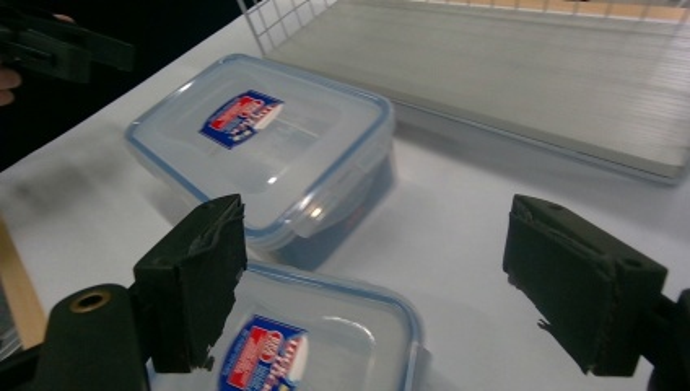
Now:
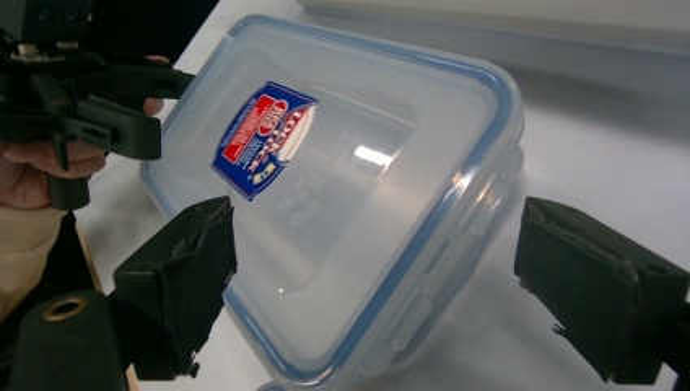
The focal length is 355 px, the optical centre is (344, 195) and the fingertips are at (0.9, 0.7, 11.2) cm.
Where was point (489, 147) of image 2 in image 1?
[375, 128]
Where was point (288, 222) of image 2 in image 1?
[256, 159]
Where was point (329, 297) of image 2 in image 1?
[278, 193]
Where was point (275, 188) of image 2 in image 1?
[250, 143]
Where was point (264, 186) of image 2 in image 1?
[241, 142]
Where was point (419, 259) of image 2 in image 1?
[334, 174]
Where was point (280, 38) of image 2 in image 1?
[259, 66]
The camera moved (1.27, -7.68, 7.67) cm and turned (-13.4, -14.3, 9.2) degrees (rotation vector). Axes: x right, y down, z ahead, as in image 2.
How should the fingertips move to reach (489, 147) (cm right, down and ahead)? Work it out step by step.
In image 1: (375, 128)
Lens distortion: small
Without the rotation = (375, 128) rotated by (13.4, 14.3, -9.2) degrees = (454, 17)
Disparity in y = 17 − 147 = -130 px
Pixels from centre = 17 − 195 = -178 px
Depth = (focal length × move down − pixels from centre × move ahead) / disparity = (355 × (-7.68) − (-178) × 7.67) / (-130) = (-2726.4 − (-1365.26)) / (-130) = -1361.14 / (-130) = 10.5 cm
Right of the camera = (x − centre x) × depth / focal length = (489 − 344) × 10.5 / 355 = 4.3 cm
Down from the camera = (y − centre y) × depth / focal length = (147 − 195) × 10.5 / 355 = -1.4 cm
From the fingertips = (right, down, depth) − fingertips = (4.3, -1.4, 10.5) − (0.9, 0.7, 11.2) = (3.4, -2.1, -0.7) cm
Would the fingertips close on that exact spot? no
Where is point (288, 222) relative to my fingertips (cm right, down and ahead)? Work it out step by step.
In image 1: (256, 159)
Lens distortion: small
Without the rotation = (256, 159) rotated by (13.4, 14.3, -9.2) degrees = (333, 82)
Disparity in y = 82 − 222 = -140 px
Pixels from centre = 82 − 195 = -113 px
Depth = (focal length × move down − pixels from centre × move ahead) / disparity = (355 × (-7.68) − (-113) × 7.67) / (-140) = (-2726.4 − (-866.71)) / (-140) = -1859.69 / (-140) = 13.3 cm
Right of the camera = (x − centre x) × depth / focal length = (288 − 344) × 13.3 / 355 = -2.1 cm
Down from the camera = (y − centre y) × depth / focal length = (222 − 195) × 13.3 / 355 = 1.0 cm
From the fingertips = (right, down, depth) − fingertips = (-2.1, 1.0, 13.3) − (0.9, 0.7, 11.2) = (-3.0, 0.3, 2.1) cm
Would the fingertips close on that exact spot? no
